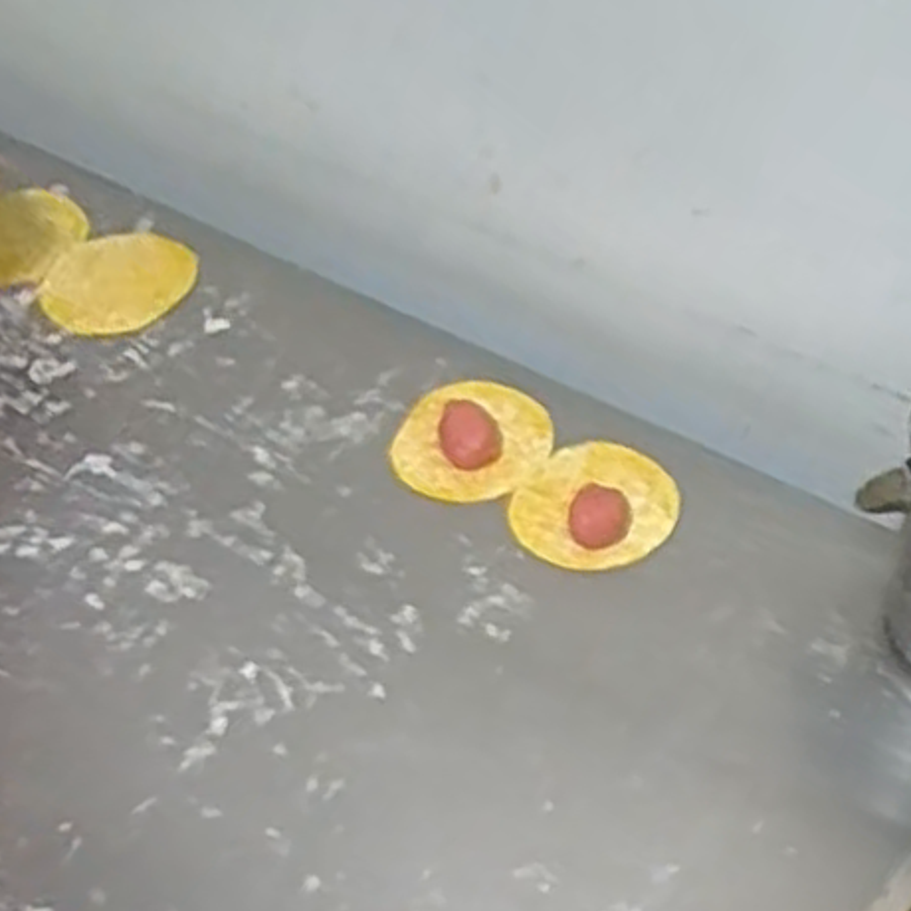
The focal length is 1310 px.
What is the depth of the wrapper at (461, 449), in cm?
72.8
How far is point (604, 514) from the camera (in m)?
0.688
